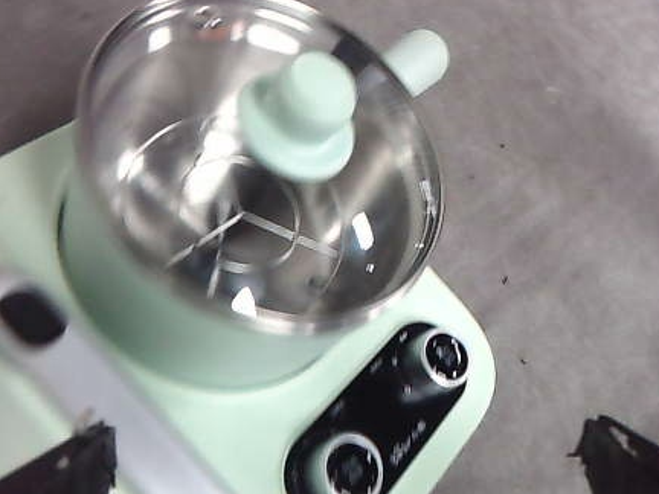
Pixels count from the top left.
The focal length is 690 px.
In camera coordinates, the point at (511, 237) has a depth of 53.4 centimetres.
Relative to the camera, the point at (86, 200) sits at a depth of 26.0 centimetres.
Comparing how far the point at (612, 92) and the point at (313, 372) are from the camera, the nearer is the point at (313, 372).
